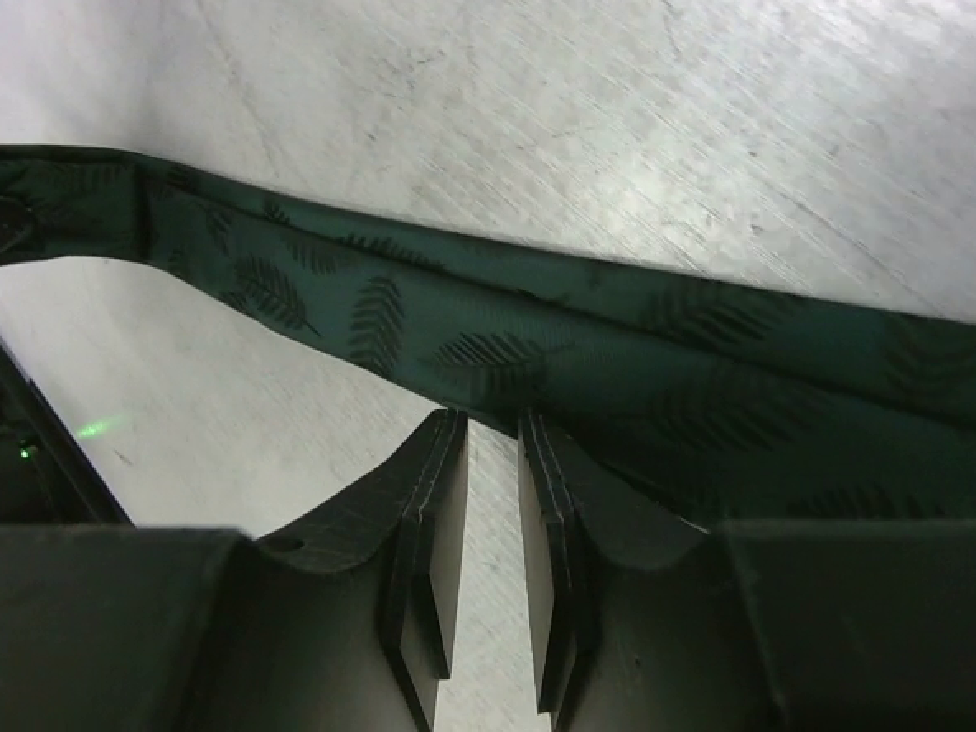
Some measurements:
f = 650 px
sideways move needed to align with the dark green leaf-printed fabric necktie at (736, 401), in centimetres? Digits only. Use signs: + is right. 4.9
